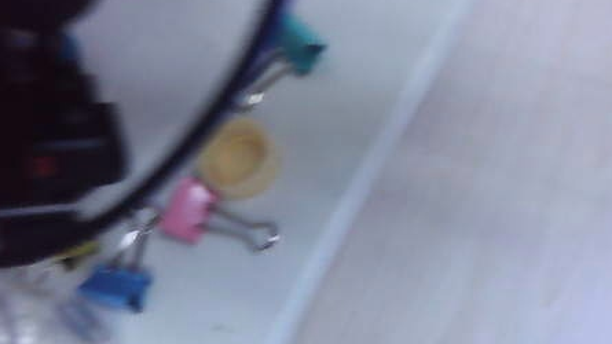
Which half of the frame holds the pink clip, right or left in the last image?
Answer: left
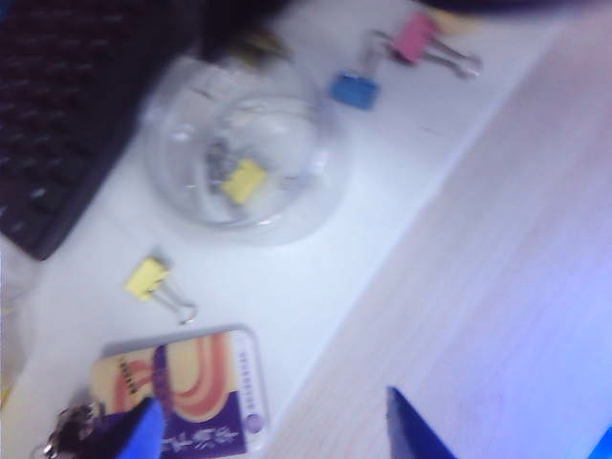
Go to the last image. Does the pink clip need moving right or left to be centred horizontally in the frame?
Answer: left
